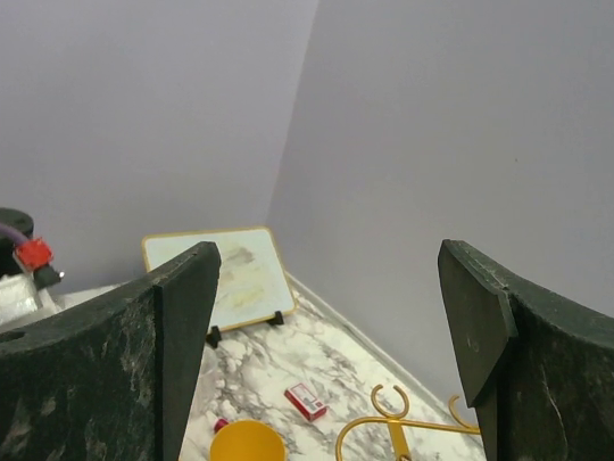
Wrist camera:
I need to line up with the gold rack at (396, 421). How far sideways? Give it in inches.
2 inches right

